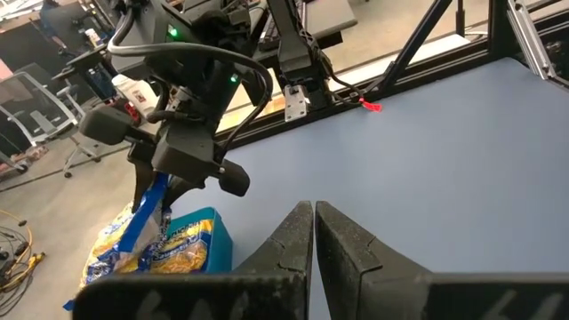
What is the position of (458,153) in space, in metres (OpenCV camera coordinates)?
(0.248, -0.014, 0.414)

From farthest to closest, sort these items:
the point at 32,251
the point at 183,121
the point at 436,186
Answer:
1. the point at 32,251
2. the point at 436,186
3. the point at 183,121

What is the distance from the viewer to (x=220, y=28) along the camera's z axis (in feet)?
0.98

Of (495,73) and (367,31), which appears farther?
(367,31)

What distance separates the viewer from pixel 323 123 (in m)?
0.61

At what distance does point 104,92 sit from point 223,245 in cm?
440.3

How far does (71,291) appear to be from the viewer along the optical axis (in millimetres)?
1836

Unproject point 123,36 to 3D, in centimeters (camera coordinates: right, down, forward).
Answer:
(-14.4, -11.1, 25.0)

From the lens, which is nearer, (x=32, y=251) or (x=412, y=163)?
(x=412, y=163)

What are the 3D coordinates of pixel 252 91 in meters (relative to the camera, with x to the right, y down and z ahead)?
(-0.123, -0.258, 1.038)

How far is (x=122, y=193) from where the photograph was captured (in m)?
2.59

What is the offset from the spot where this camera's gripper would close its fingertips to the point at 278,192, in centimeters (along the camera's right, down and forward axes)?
(-2.4, 3.2, 38.7)

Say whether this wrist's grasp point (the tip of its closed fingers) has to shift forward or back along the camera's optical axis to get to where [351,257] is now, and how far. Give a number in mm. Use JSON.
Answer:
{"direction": "back", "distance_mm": 46}

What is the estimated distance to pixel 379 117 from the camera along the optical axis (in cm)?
54.6

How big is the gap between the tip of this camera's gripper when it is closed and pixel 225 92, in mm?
234

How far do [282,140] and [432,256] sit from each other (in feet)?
1.23

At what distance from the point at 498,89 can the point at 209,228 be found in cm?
51.5

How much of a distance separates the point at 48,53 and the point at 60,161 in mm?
1412

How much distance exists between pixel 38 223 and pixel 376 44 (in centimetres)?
371.4

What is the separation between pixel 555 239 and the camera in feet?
0.94

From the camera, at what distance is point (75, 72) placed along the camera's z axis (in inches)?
141.42

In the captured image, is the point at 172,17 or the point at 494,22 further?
the point at 494,22

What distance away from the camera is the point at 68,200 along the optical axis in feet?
9.52

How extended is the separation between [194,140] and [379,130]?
351 millimetres

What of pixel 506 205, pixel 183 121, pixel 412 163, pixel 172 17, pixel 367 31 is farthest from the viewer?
pixel 367 31

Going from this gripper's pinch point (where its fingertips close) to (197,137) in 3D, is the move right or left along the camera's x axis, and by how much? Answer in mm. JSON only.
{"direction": "left", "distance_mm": 101}

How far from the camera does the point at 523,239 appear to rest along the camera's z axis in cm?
29.6
